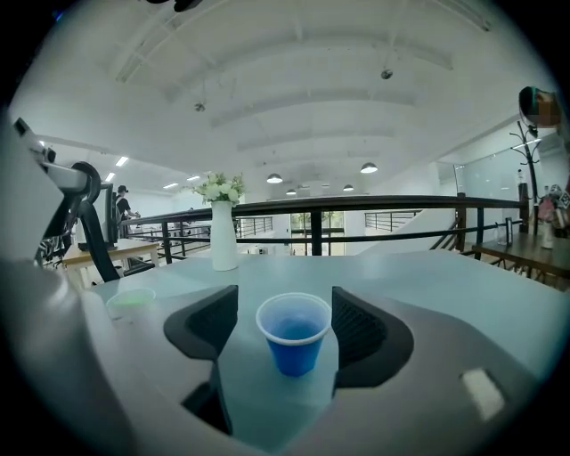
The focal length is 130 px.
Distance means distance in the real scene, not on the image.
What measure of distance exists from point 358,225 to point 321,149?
4.380 meters

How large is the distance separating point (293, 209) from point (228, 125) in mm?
4012

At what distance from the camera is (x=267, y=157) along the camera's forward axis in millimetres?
5158

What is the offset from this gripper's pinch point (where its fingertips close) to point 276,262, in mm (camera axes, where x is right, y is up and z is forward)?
(-31, -103, 425)

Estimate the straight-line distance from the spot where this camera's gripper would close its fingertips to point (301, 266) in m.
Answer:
0.387

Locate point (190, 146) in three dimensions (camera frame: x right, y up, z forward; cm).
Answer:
(-261.6, 210.7, 293.6)

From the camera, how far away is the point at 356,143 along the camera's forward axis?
4073 mm

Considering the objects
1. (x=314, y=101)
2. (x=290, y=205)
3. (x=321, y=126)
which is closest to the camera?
(x=290, y=205)

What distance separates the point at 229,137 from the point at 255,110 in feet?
4.767

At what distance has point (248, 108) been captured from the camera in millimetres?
2678

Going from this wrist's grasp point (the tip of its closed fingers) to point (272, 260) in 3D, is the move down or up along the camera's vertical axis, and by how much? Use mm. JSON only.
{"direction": "down", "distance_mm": 101}

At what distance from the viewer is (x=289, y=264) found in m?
0.504

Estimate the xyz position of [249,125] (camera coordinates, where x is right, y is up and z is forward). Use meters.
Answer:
(-1.050, 2.858, 3.344)

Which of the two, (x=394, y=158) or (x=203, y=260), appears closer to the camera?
(x=203, y=260)

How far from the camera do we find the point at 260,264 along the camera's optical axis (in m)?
0.500

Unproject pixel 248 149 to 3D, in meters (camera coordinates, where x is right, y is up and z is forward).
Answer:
(-1.342, 2.695, 4.440)

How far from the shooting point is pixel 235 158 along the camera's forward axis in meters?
4.760

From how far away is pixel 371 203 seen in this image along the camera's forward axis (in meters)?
0.669

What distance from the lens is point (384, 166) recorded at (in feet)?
14.436

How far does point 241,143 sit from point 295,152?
2023 millimetres

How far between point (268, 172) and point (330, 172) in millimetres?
2862

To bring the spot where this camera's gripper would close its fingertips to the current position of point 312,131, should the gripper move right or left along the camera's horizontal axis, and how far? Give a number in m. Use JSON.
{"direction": "right", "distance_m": 0.831}

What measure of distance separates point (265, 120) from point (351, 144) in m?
3.049

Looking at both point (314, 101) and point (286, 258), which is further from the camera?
point (314, 101)

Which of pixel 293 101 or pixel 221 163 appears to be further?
pixel 221 163

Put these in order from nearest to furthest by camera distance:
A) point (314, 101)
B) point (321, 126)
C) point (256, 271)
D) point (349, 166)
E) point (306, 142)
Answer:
point (256, 271) → point (314, 101) → point (321, 126) → point (306, 142) → point (349, 166)

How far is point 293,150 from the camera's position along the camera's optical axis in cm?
470.4
